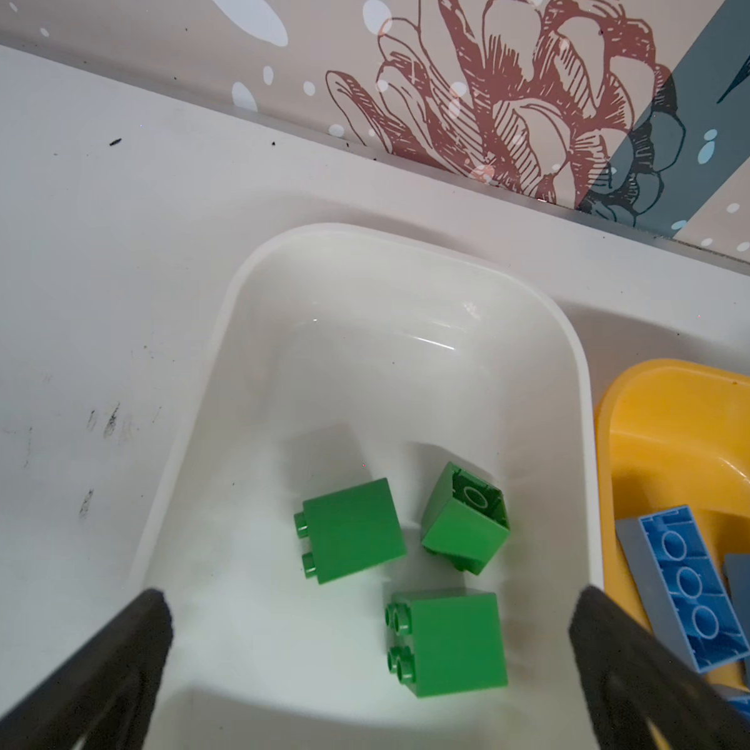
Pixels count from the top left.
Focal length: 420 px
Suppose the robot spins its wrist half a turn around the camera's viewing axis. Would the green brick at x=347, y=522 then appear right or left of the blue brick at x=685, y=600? right
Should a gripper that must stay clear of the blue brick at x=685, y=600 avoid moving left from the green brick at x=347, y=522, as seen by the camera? no
